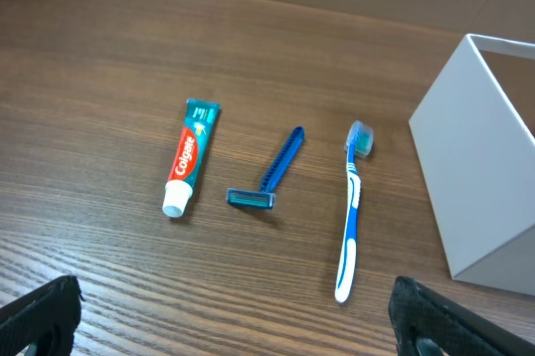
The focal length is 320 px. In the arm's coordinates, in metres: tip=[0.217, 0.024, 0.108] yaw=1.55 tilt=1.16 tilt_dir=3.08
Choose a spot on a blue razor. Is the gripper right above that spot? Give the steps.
Blue razor: at (242, 198)
Going straight down, the gripper lands: below the picture
Offset right in the picture ≈ 0.015 m
Offset up in the picture ≈ 0.120 m
Picture right, in the arm's axes = (cos(yaw), sin(yaw)) = (cos(1.55), sin(1.55)) = (0.021, 1.000)
Picture up, in the arm's axes = (-sin(yaw), cos(yaw)) = (-1.000, 0.021)
Move = offset right × picture right + offset up × picture up = 0.015 × (0.021, 1.000) + 0.120 × (-1.000, 0.021) = (-0.120, 0.018) m
Goal = tip + move = (0.217, 0.024) + (-0.120, 0.018) = (0.097, 0.042) m
Length of the move = √((-0.120)² + 0.018²) = 0.121 m
Lined up (within 0.02 m)? 0.121 ≥ 0.02, so no
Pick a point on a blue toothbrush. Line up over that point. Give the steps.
Blue toothbrush: at (359, 142)
Going straight down, the gripper lands: below the picture
Offset right in the picture ≈ 0.129 m
Offset up in the picture ≈ 0.194 m
Picture right, in the arm's axes = (cos(yaw), sin(yaw)) = (cos(1.55), sin(1.55)) = (0.021, 1.000)
Picture up, in the arm's axes = (-sin(yaw), cos(yaw)) = (-1.000, 0.021)
Move = offset right × picture right + offset up × picture up = 0.129 × (0.021, 1.000) + 0.194 × (-1.000, 0.021) = (-0.191, 0.133) m
Goal = tip + move = (0.217, 0.024) + (-0.191, 0.133) = (0.026, 0.157) m
Length of the move = √((-0.191)² + 0.133²) = 0.233 m
Lined up to begin with (within 0.02 m)? 0.233 ≥ 0.02, so no
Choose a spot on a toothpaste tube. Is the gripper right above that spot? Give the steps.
Toothpaste tube: at (202, 111)
Going straight down, the gripper lands: below the picture
Offset right in the picture ≈ -0.025 m
Offset up in the picture ≈ 0.222 m
Picture right, in the arm's axes = (cos(yaw), sin(yaw)) = (cos(1.55), sin(1.55)) = (0.021, 1.000)
Picture up, in the arm's axes = (-sin(yaw), cos(yaw)) = (-1.000, 0.021)
Move = offset right × picture right + offset up × picture up = -0.025 × (0.021, 1.000) + 0.222 × (-1.000, 0.021) = (-0.223, -0.020) m
Goal = tip + move = (0.217, 0.024) + (-0.223, -0.020) = (-0.006, 0.004) m
Length of the move = √((-0.223)² + (-0.020)²) = 0.224 m
Lined up (within 0.02 m)? 0.224 ≥ 0.02, so no
